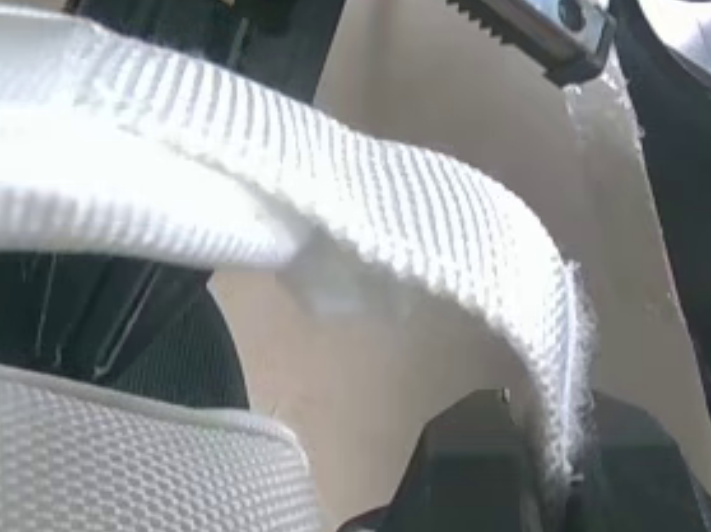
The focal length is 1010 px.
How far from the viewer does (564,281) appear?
3.22 inches

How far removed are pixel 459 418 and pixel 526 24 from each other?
106 millimetres

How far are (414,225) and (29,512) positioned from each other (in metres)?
0.04

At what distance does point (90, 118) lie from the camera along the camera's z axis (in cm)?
7.6

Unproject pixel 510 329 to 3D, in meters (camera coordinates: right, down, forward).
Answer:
(0.012, 0.005, 0.077)

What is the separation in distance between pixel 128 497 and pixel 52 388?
0.047 feet

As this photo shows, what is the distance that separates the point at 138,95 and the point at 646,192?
0.25 metres

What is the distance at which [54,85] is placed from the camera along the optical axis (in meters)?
0.08

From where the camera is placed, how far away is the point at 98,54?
79mm

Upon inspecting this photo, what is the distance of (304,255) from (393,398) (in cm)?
12.0

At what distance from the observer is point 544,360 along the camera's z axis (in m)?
0.08

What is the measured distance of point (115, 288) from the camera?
0.13 meters

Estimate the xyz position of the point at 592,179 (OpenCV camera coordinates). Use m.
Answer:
(0.070, -0.025, 0.292)

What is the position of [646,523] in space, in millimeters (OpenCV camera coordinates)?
(20, 17, 65)

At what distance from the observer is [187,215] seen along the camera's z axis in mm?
78

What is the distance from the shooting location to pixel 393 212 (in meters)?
0.08

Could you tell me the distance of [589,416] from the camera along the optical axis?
7.8 cm
